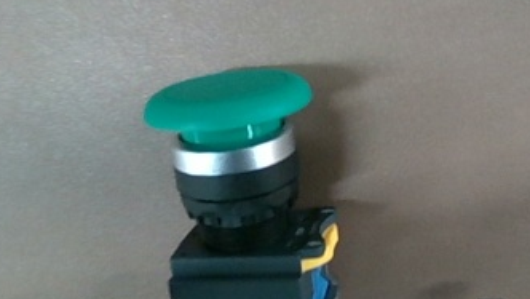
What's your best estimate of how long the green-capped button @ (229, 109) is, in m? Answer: 0.038
